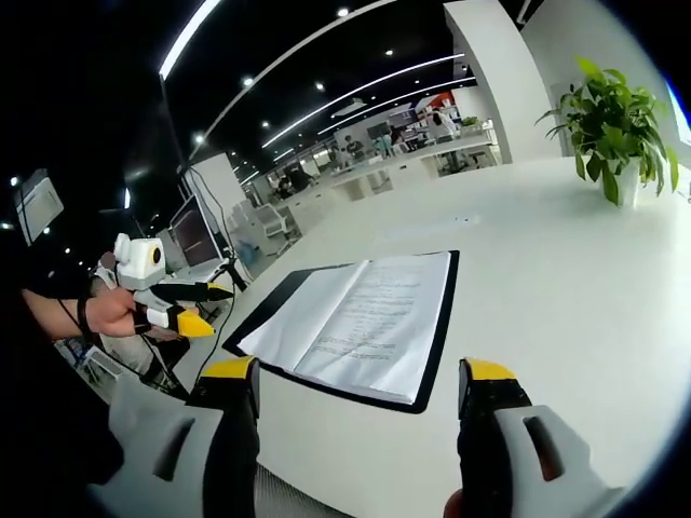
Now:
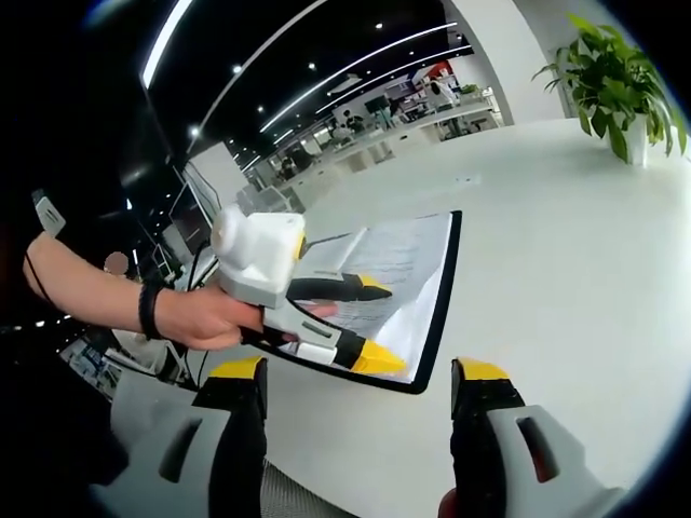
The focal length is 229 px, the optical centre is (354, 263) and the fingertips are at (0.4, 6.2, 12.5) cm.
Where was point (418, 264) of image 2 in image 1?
[418, 299]
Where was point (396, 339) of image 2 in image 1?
[397, 366]
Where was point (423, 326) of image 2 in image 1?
[423, 354]
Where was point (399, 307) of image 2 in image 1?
[400, 337]
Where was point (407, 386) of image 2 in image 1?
[408, 407]
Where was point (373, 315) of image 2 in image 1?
[375, 343]
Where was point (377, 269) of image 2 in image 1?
[379, 301]
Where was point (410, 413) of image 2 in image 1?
[411, 428]
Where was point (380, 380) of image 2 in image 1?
[382, 401]
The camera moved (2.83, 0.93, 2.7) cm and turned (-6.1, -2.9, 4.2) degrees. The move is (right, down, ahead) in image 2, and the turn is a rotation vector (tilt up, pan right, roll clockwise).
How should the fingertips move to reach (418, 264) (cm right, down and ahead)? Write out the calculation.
Match in image 1: (418, 299)
Lens distortion: small
Corrected for the turn = (418, 299) rotated by (6.1, 2.9, -4.2) degrees = (432, 270)
Disparity in x = 432 − 418 = 14 px
Pixels from centre = 432 − 354 = 78 px
Depth = (focal length × move right − pixels from centre × move ahead) ÷ disparity = (229 × 2.83 − 78 × 2.7) ÷ 14 = (648.07 − 210.6) ÷ 14 = 437.47 ÷ 14 = 31.2 cm
Right of the camera ≈ 9.0 cm
Down from the camera ≈ 0.1 cm
From the fingertips = (right, down, depth) − fingertips = (9.0, 0.1, 31.2) − (0.4, 6.2, 12.5) = (8.6, -6.1, 18.7) cm
Between the fingers? no
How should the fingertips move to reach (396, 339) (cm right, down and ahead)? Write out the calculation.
Match in image 1: (397, 366)
Lens distortion: too large to triangulate
Depth ≈ 22.1 cm
Right of the camera ≈ 4.3 cm
Down from the camera ≈ 7.7 cm
From the fingertips = (right, down, depth) − fingertips = (4.3, 7.7, 22.1) − (0.4, 6.2, 12.5) = (3.9, 1.5, 9.6) cm
Between the fingers? no
